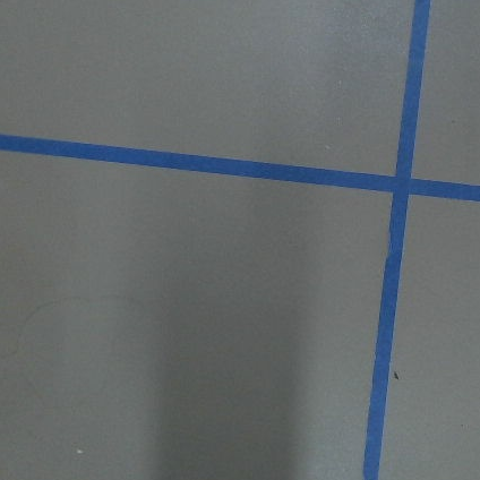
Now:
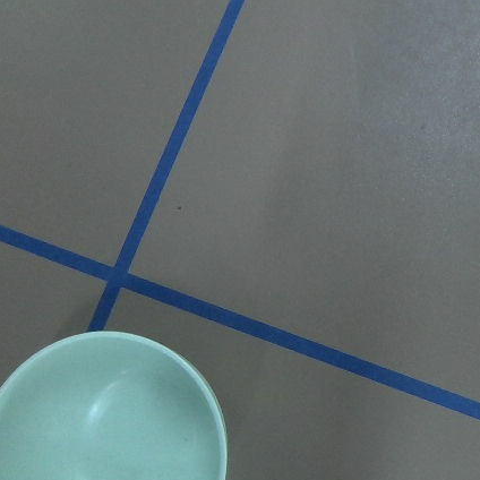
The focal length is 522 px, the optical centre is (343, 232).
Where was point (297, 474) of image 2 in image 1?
[3, 261]
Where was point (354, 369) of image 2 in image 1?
[36, 150]
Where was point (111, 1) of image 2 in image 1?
out of view
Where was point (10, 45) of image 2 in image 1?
out of view
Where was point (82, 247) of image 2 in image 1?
out of view
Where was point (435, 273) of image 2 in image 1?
[95, 37]
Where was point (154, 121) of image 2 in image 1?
out of view
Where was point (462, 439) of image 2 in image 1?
[154, 190]
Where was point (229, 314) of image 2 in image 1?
out of view
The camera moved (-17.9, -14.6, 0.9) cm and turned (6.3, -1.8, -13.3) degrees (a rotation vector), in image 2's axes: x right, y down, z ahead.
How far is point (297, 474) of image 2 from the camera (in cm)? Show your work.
In image 1: (3, 261)
Lens distortion: small
Corrected for the turn = (3, 261) rotated by (-6.3, 1.8, 13.3) degrees = (20, 241)
Disparity in x = 20 - 297 = -277 px
Pixels from centre = 20 - 343 = -323 px
Depth = (focal length * move right - pixels from centre * move ahead) / disparity = (522 * (-17.9) - (-323) * 0.9) / (-277) = (-9343.8 - (-290.7)) / (-277) = -9053.1 / (-277) = 32.7 cm
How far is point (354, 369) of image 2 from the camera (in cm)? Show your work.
In image 1: (36, 150)
Lens distortion: small
Corrected for the turn = (36, 150) rotated by (-6.3, 1.8, 13.3) degrees = (82, 145)
Disparity in x = 82 - 354 = -272 px
Pixels from centre = 82 - 343 = -261 px
Depth = (focal length * move right - pixels from centre * move ahead) / disparity = (522 * (-17.9) - (-261) * 0.9) / (-272) = (-9343.8 - (-234.9)) / (-272) = -9108.9 / (-272) = 33.5 cm
